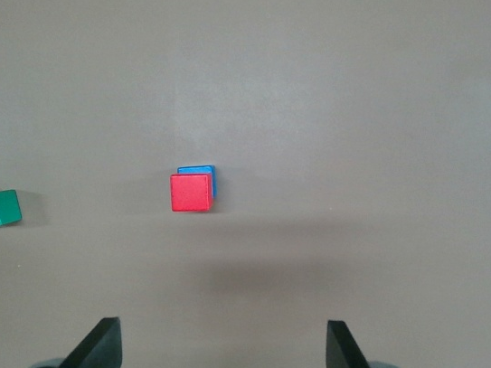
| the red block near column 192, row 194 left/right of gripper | left |
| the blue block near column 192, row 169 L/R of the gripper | left |
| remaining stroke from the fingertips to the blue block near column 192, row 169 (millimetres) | 352 |
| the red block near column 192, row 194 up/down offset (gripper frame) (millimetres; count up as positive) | 32 |
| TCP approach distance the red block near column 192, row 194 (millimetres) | 302 |
